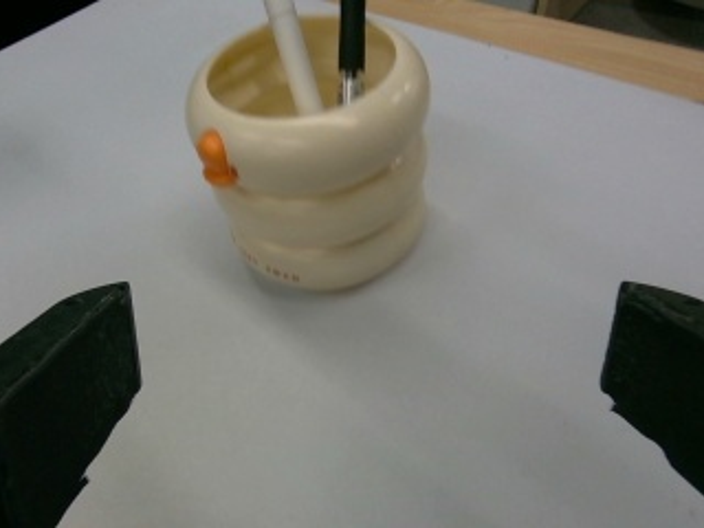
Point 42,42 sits 17.8 in from the camera.
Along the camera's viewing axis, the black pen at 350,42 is 7.7 in out.
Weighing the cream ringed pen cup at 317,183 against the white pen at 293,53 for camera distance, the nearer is the cream ringed pen cup.
